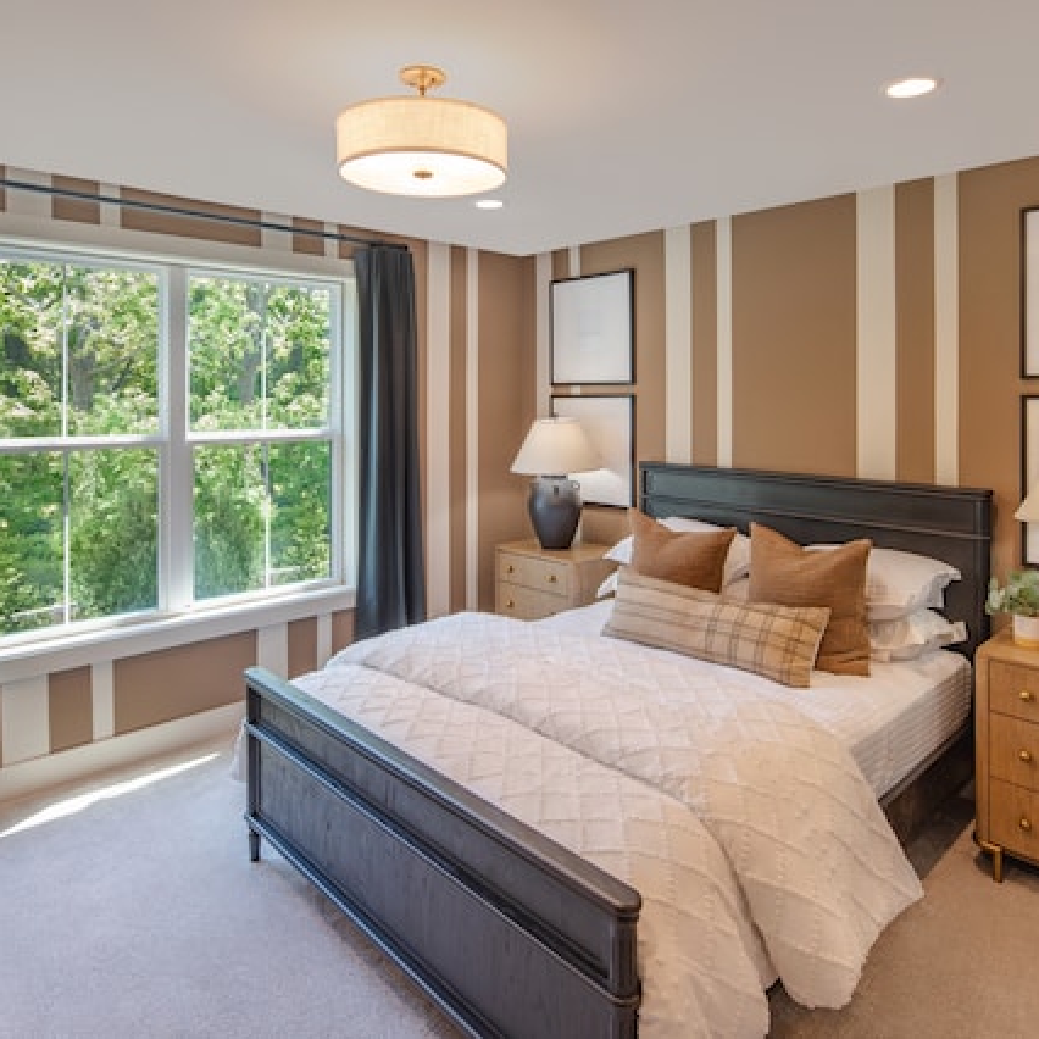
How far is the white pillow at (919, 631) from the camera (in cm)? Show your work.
Opposite edges: (871, 647), (964, 622)
Actual span ~ 34.5 cm
Span in the image = sqrt((964 - 871)**2 + (647 - 622)**2) = 96 px
Focal length ~ 860 px
Depth = focal length * actual span / span in the image = 860 * 34.5 / 96 = 309.1 cm
